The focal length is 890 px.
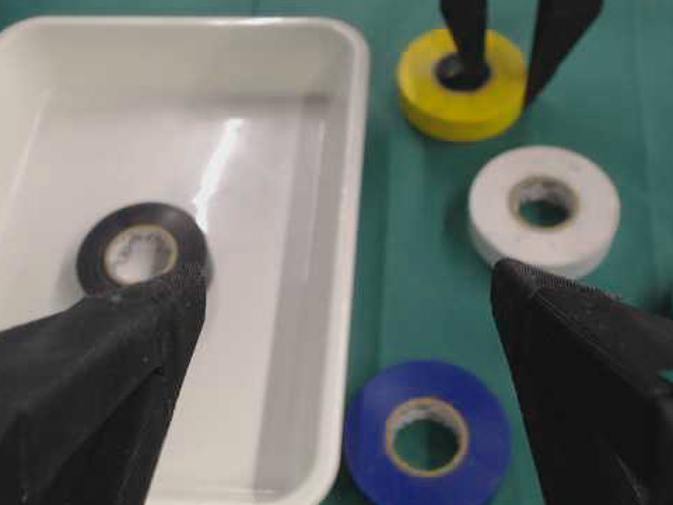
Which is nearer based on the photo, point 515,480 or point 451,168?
point 515,480

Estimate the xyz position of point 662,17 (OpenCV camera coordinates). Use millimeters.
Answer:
(203, -147, 555)

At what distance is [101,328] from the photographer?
0.107 m

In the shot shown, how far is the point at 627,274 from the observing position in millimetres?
458

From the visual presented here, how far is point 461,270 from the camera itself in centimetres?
46.5

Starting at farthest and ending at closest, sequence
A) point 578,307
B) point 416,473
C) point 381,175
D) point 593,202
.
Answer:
1. point 381,175
2. point 593,202
3. point 416,473
4. point 578,307

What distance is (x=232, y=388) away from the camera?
1.432ft

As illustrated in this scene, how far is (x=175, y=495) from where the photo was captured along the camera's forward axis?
0.409m

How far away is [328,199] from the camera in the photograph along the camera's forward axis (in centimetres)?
47.9

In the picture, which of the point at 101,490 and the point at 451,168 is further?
the point at 451,168

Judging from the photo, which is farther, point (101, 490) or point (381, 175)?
point (381, 175)

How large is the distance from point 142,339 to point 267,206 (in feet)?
1.252

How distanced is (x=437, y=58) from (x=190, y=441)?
25.7 cm

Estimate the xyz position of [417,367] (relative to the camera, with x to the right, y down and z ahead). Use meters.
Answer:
(0.038, 0.054, 0.418)

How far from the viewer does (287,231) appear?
1.590 feet

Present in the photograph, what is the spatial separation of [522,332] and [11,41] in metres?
0.465

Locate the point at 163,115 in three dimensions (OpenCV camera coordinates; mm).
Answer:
(-105, -83, 536)

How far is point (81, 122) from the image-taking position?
0.537 m

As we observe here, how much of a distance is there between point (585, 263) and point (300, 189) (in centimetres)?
16.0

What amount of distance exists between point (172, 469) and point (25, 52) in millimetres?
271

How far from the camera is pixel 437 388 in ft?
1.349

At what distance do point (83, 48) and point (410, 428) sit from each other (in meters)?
0.300

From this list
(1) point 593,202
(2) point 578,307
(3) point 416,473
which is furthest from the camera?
(1) point 593,202
